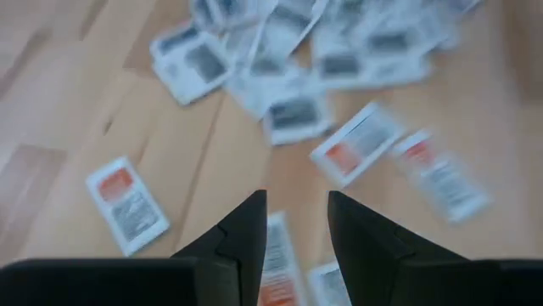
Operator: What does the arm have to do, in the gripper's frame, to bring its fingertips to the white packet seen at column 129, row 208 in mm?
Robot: 104 millimeters left, 41 millimeters down and 59 millimeters forward.
